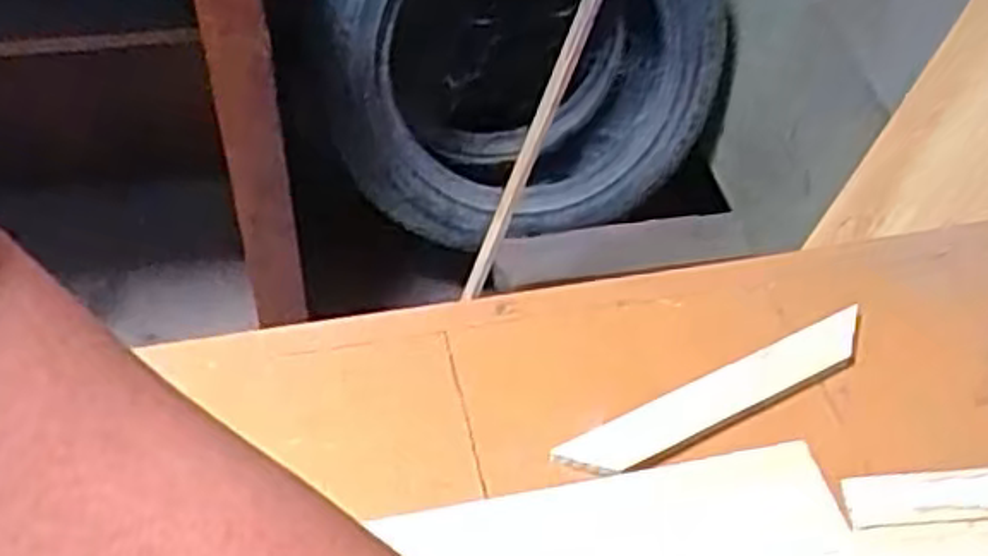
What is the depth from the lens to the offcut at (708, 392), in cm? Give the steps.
Edges: (561, 463), (859, 320)
True span across the line of sight ≈ 17.6 cm
Apparent span = √((859 − 561)² + (463 − 320)²) = 331 px
Focal length ≈ 1020 px
Distance from the camera = focal length × true span ÷ apparent span = 1020 × 17.6 ÷ 331 = 54.2 cm
